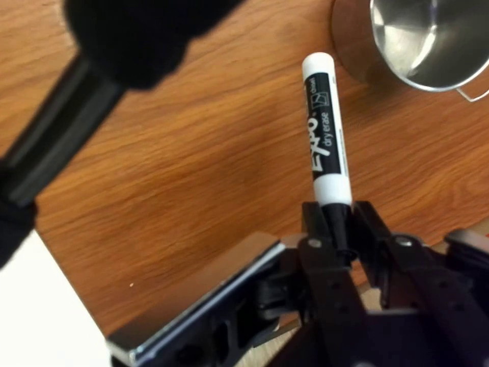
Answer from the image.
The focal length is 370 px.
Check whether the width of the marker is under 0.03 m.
Yes.
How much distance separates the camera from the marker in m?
The marker is at a depth of 0.164 m.
